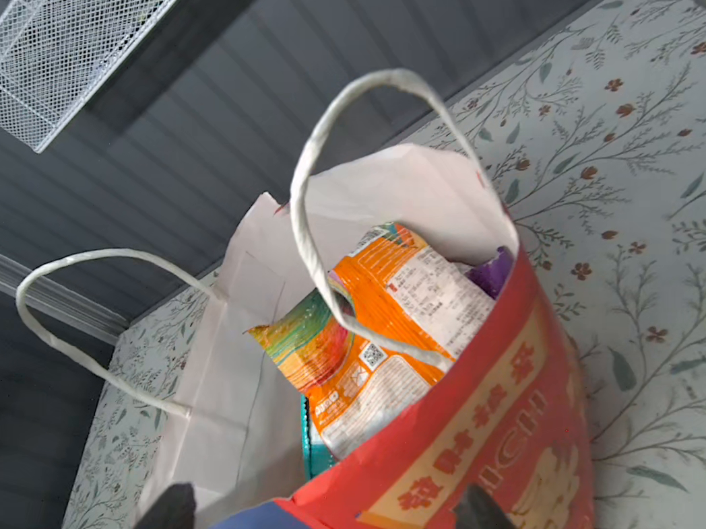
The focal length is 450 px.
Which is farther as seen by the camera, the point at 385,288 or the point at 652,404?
the point at 652,404

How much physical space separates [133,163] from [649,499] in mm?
760

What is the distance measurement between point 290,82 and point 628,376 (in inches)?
20.95

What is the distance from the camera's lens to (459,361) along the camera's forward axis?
0.550 ft

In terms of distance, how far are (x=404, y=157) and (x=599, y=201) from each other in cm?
30.2

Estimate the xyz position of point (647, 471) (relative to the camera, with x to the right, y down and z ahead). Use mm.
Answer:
(204, 134, 332)

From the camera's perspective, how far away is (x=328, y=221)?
292 millimetres

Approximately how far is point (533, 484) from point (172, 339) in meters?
0.77

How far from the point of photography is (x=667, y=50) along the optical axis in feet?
1.58

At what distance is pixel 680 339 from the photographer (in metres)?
0.36

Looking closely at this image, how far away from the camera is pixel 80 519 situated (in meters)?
0.75

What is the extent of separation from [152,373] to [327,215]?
68.9cm

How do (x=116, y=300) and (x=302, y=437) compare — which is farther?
(x=116, y=300)

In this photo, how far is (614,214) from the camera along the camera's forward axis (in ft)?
1.43

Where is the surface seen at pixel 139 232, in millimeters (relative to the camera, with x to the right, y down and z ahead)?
(-406, -58, 836)

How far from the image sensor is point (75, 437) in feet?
2.86

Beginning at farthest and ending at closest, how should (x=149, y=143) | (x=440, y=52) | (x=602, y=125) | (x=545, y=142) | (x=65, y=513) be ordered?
(x=65, y=513) > (x=149, y=143) > (x=440, y=52) > (x=545, y=142) > (x=602, y=125)

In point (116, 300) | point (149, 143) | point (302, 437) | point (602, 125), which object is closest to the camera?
point (302, 437)

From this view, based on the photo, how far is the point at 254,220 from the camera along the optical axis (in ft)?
0.95

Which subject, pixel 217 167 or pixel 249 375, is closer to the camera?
pixel 249 375

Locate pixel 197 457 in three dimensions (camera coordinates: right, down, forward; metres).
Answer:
(-0.086, 0.098, 0.246)

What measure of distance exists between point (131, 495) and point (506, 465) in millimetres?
695

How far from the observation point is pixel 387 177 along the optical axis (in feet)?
0.81
